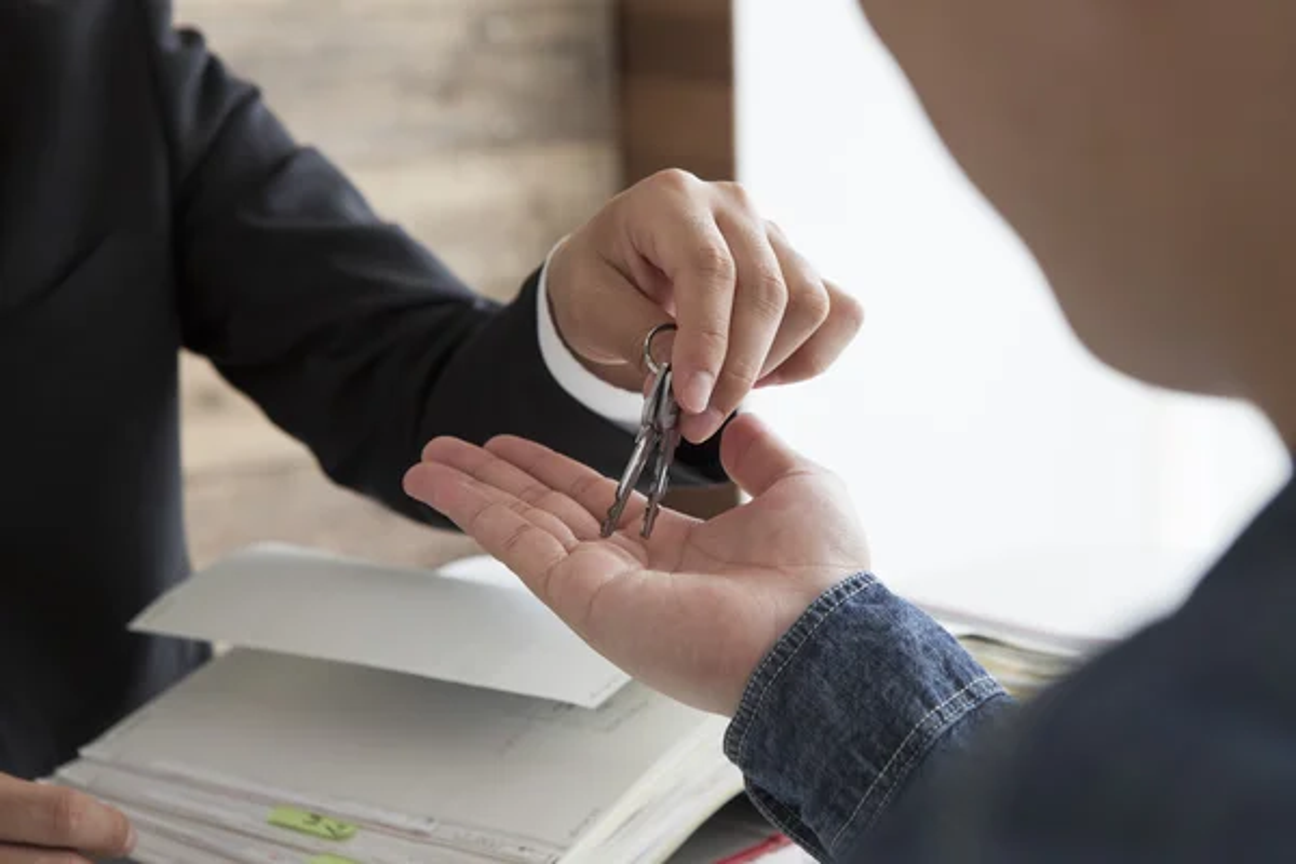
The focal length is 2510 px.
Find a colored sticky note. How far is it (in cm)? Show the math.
Location: (312, 824)
Endpoints: (271, 815), (355, 834)
Apparent size = √((355 − 271)² + (834 − 815)²) = 86 px
Actual size ≈ 3.2 cm
Depth = focal length × actual size ÷ apparent size = 2510 × 3.2 ÷ 86 = 93.4 cm
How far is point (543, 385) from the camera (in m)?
1.148
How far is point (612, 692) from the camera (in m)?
0.943
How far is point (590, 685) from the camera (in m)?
0.942
